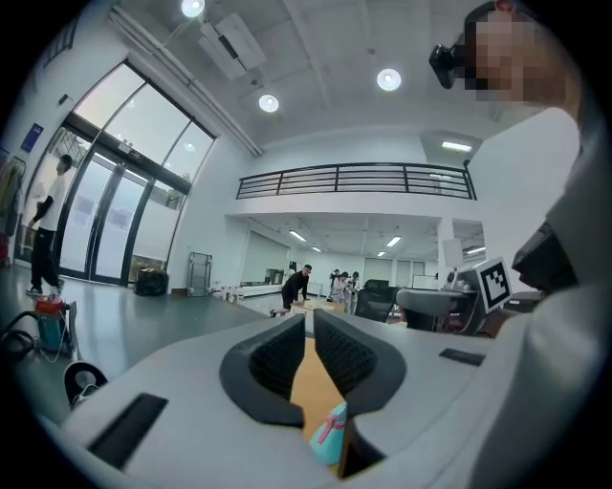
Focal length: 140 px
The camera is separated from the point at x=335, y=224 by 3.87 m.
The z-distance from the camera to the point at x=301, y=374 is 0.43 m.
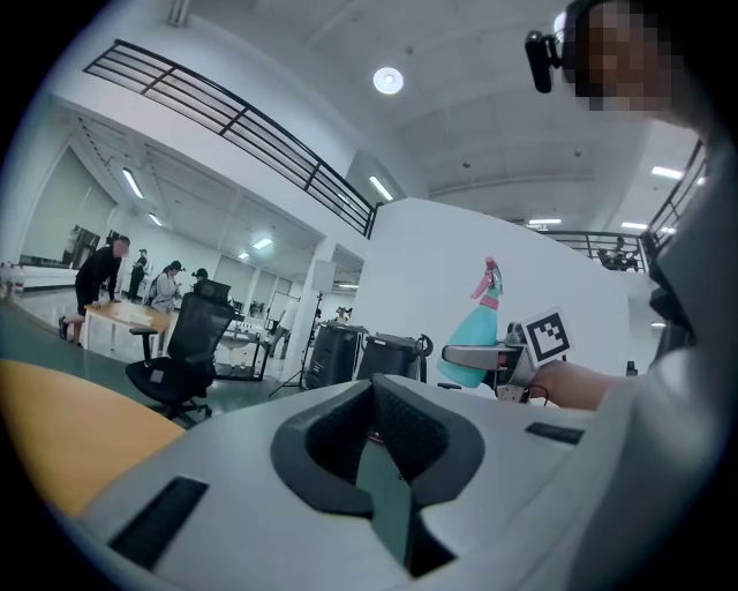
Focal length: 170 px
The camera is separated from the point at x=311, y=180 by 2.40 m.
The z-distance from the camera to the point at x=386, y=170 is 3.71 m.
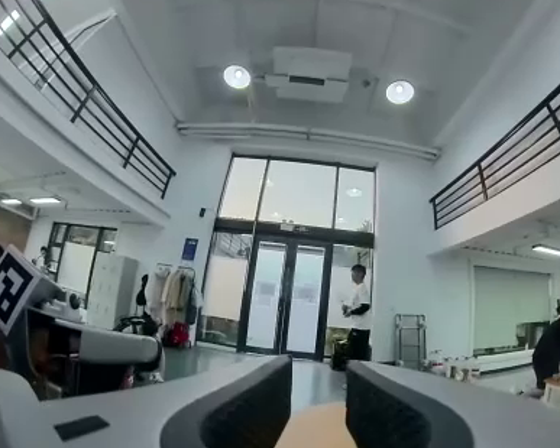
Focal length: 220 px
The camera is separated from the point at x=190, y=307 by 3.60 m.
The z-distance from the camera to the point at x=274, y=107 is 4.90 m.
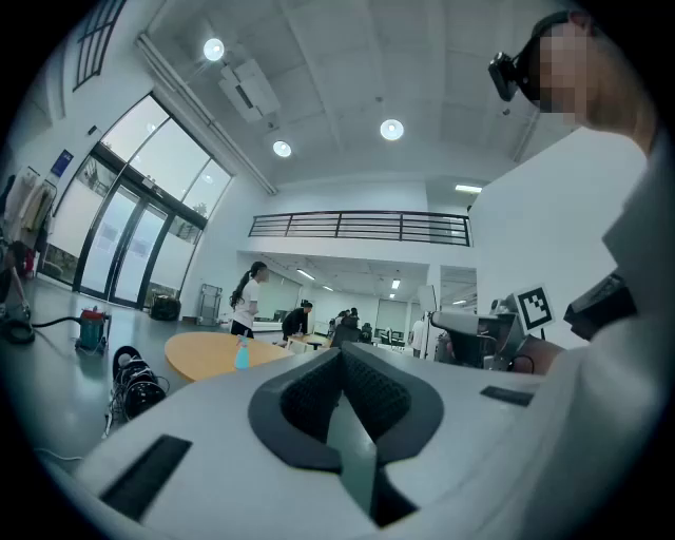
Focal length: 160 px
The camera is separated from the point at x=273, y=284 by 6.18 m.
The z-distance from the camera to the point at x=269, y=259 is 5.60 m.
